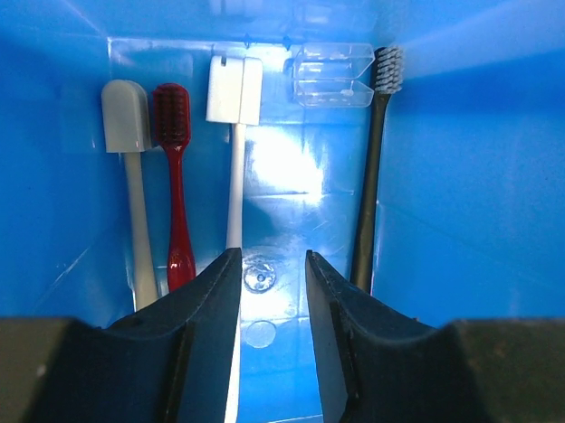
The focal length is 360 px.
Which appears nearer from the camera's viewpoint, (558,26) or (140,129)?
(558,26)

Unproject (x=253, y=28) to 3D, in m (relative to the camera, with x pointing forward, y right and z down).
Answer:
(0.135, -0.011, -0.069)

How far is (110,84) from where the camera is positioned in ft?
0.418

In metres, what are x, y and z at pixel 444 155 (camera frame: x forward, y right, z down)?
(0.141, 0.064, -0.022)

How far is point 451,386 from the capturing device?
0.106 ft

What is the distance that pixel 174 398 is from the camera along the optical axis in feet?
0.196

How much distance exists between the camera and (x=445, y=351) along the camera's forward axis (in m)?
0.033

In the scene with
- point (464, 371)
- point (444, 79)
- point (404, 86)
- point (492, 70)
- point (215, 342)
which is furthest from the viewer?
point (404, 86)

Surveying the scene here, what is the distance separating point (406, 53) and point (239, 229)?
4.09 inches

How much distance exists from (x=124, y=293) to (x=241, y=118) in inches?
3.56

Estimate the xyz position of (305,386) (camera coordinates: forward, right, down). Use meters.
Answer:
(0.203, 0.013, 0.101)

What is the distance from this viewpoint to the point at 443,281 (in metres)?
0.143

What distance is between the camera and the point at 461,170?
0.437 ft

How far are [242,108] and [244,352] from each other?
126 mm

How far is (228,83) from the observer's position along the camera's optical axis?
0.462 ft

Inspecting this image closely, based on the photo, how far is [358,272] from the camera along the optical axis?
0.185 metres

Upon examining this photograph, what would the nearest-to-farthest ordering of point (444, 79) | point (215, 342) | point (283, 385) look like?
1. point (215, 342)
2. point (444, 79)
3. point (283, 385)

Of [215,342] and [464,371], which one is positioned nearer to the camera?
[464,371]

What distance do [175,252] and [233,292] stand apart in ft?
0.175

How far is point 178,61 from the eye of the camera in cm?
14.5

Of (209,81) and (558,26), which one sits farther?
(209,81)

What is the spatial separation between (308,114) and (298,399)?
0.522 feet

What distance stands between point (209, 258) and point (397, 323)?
11.2 centimetres
